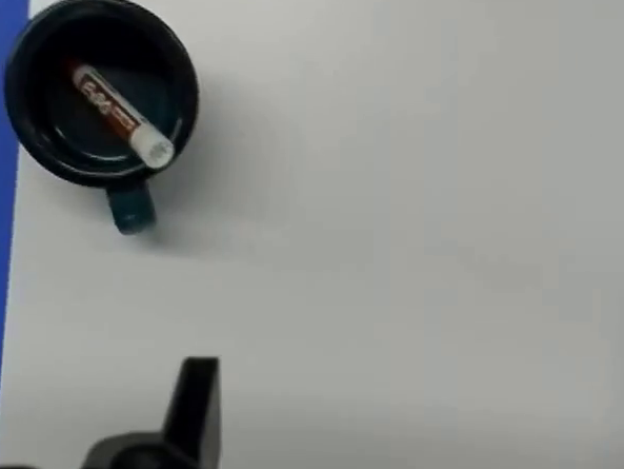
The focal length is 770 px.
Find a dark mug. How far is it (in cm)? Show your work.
Position in the image: (157, 49)
Edge pixels: (24, 29), (178, 156)
Size in the image = √((178 - 24)² + (156 - 29)²) = 200 px
True size ≈ 10.5 cm
Distance = focal length × true size / size in the image = 770 × 10.5 / 200 = 40.4 cm
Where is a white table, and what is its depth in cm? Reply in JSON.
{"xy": [442, 181], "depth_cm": 56.6}
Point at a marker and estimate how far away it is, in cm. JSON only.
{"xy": [120, 114], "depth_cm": 43.5}
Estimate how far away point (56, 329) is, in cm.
54.0
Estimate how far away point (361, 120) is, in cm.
54.7
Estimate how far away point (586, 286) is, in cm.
60.4
